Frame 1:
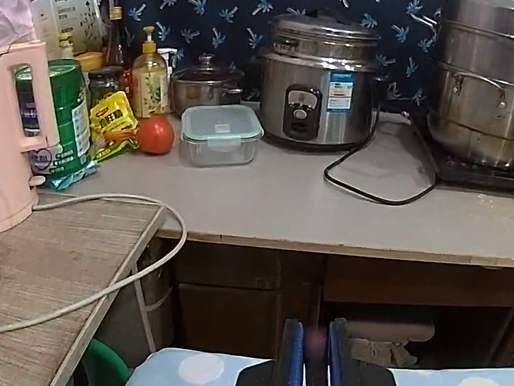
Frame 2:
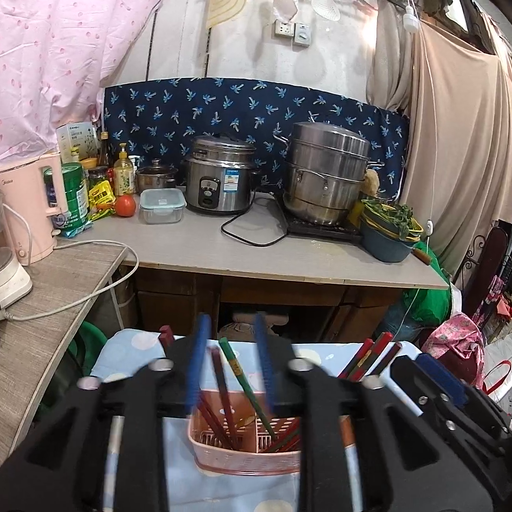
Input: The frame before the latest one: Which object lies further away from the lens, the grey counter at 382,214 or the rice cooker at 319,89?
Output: the rice cooker
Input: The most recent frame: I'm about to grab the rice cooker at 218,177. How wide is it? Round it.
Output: 24 cm
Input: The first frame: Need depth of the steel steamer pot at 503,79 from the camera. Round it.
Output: 66 cm
